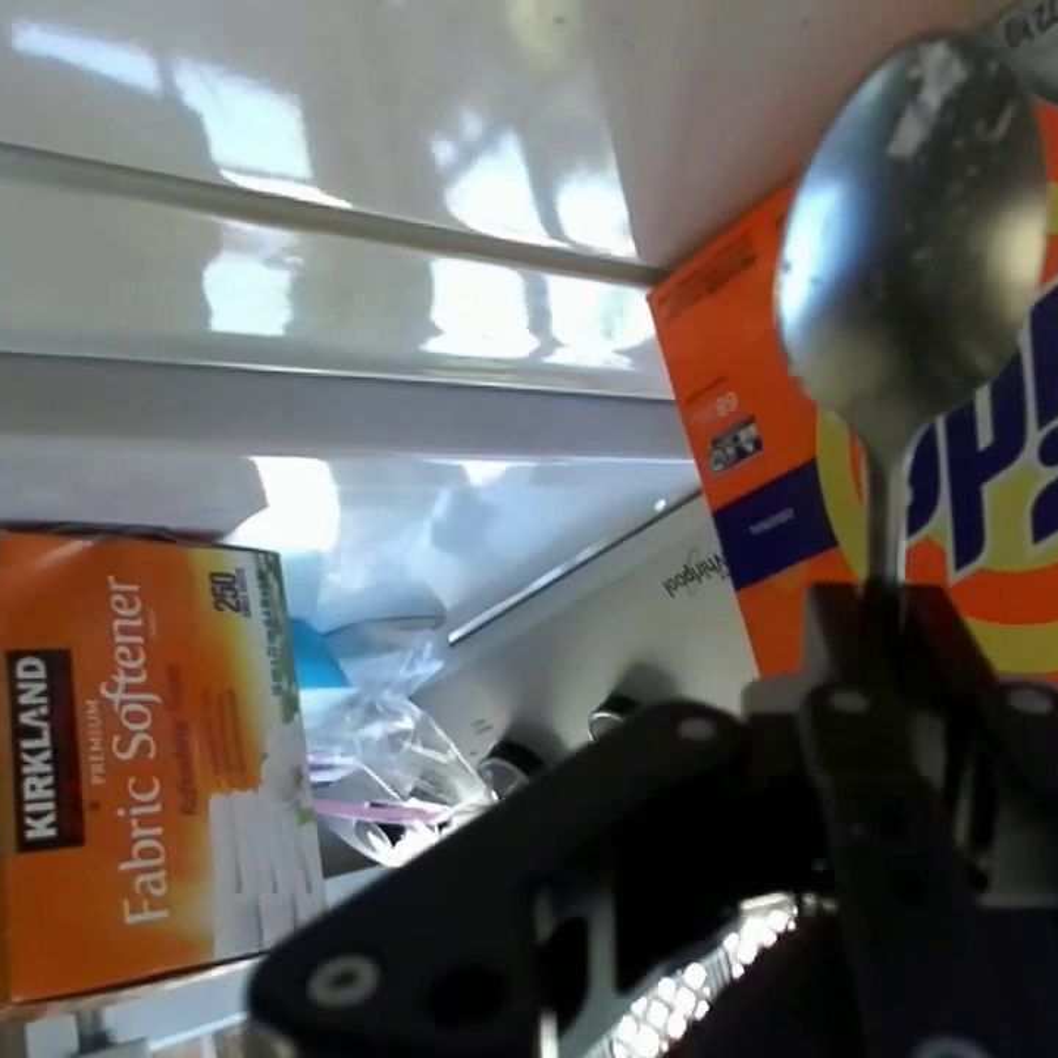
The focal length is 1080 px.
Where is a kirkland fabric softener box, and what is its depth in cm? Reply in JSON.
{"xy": [113, 781], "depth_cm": 42.8}
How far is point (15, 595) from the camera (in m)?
0.432
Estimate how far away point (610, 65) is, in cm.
27.6
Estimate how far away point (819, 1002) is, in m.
0.084
